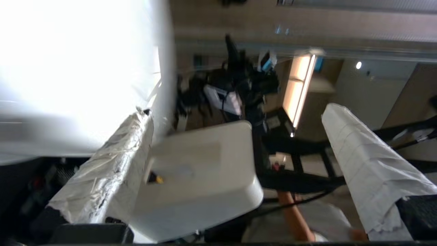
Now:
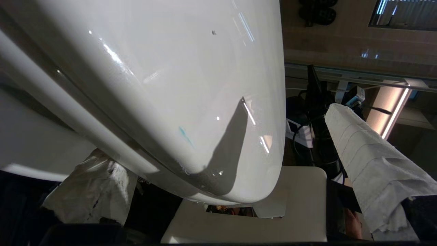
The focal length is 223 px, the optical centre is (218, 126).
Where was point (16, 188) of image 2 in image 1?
out of view
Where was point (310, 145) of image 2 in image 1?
[239, 113]
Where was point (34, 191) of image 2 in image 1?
out of view
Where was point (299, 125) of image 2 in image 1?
[225, 94]
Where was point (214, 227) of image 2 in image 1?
[154, 195]
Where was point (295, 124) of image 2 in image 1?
[222, 94]
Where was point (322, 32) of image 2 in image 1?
[239, 11]
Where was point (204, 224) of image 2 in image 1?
[144, 196]
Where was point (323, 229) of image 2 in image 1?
[250, 170]
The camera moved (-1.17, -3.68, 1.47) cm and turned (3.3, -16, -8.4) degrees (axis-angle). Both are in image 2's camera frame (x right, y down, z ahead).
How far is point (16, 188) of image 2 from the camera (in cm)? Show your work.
In image 1: out of view, so can't triangulate
Estimated depth ≈ 36.6 cm
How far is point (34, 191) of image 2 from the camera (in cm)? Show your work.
In image 1: out of view, so can't triangulate
Estimated depth ≈ 36.1 cm
